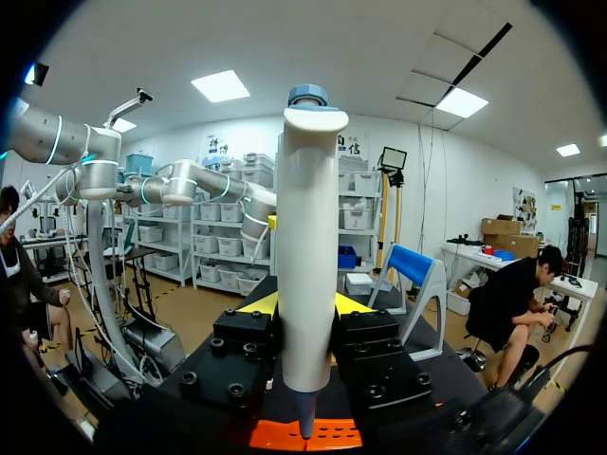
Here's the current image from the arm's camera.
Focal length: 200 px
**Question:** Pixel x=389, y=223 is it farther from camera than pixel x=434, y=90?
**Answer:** yes

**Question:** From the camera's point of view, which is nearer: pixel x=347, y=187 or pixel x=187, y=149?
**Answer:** Pixel x=347, y=187 is in front.

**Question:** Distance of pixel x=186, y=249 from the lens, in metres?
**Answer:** 2.63 metres.

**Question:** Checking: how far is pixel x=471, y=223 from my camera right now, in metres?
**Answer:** Somewhere near 2.50 metres.

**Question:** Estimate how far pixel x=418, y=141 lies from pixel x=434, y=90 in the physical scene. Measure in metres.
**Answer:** Just about 1.03 metres.

